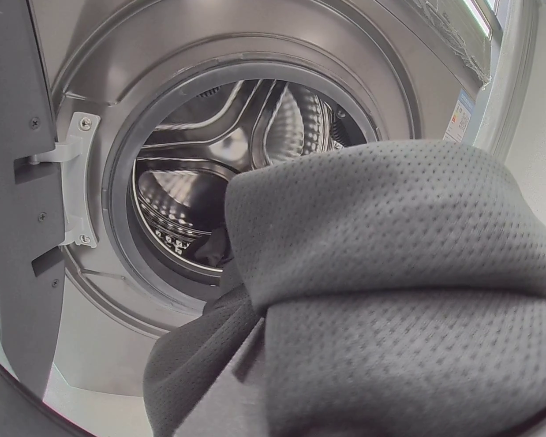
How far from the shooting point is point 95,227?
0.644ft

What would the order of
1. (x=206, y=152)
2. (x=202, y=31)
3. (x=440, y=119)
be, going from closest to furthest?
(x=202, y=31) → (x=440, y=119) → (x=206, y=152)

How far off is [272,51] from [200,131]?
30.8cm

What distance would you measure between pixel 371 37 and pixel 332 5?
5.3 cm

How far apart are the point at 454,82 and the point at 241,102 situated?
0.381 meters

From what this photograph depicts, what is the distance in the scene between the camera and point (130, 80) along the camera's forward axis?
0.144 metres

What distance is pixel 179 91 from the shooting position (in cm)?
15.5

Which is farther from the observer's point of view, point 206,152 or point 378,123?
point 206,152

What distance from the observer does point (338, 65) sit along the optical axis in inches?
7.17

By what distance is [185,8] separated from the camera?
0.405ft

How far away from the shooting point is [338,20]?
154 millimetres

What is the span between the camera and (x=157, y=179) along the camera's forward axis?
1.551 feet

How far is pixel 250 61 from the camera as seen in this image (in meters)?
0.158

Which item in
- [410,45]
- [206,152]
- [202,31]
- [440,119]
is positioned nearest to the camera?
[202,31]

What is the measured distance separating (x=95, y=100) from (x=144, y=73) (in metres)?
0.047

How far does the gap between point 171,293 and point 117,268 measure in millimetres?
71

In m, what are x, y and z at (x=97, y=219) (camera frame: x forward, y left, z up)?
(0.193, 0.168, -0.007)

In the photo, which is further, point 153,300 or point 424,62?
point 153,300

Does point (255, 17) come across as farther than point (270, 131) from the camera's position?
No

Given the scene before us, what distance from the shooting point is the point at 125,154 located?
6.68 inches

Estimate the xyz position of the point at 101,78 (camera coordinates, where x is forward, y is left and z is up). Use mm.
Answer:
(135, 139, 102)

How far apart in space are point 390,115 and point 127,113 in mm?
271

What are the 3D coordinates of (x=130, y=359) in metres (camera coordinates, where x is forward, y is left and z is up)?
(0.306, 0.223, -0.225)
